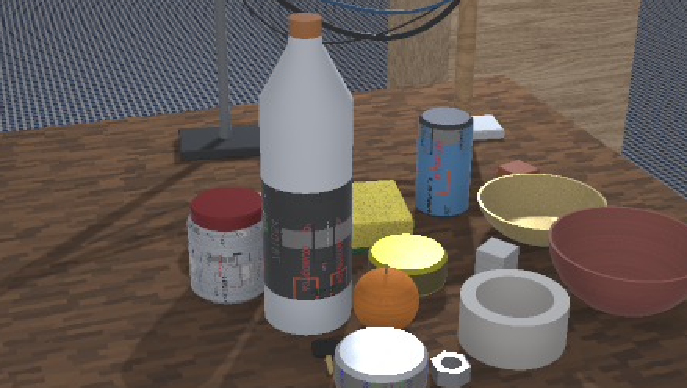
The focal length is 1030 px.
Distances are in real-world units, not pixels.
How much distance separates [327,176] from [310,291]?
0.12 metres

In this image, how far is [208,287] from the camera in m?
1.06

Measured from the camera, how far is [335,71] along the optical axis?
943 mm

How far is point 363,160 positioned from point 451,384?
516 millimetres

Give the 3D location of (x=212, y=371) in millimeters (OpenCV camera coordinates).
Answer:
(-122, 165, 969)

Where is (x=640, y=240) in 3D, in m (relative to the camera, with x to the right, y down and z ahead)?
(0.327, 0.051, 1.128)

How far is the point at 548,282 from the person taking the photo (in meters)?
1.02

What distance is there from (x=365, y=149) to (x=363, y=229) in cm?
29.9

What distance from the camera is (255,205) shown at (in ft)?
3.46

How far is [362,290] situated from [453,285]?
0.14 m

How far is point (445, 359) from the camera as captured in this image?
3.156 feet

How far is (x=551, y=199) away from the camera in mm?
1261

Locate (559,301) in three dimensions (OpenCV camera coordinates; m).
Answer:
(0.208, 0.103, 0.990)

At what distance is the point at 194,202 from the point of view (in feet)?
3.48

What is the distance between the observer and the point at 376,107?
1.59 meters

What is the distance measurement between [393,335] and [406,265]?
132 mm

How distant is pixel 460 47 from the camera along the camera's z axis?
1426 mm
